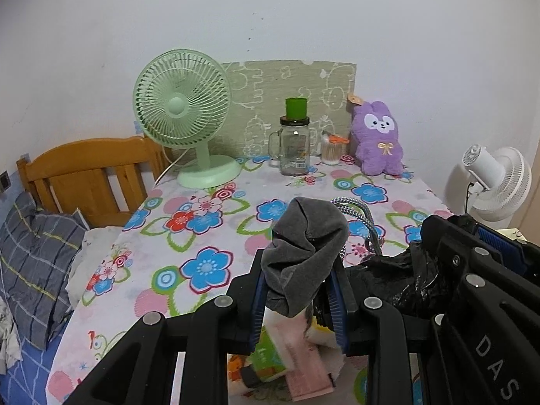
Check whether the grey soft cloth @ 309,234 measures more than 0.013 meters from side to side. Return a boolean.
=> true
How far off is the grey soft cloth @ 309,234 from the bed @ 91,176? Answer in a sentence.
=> It's about 0.921 meters.
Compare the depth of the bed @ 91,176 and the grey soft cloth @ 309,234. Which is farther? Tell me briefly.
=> The bed, I'd say.
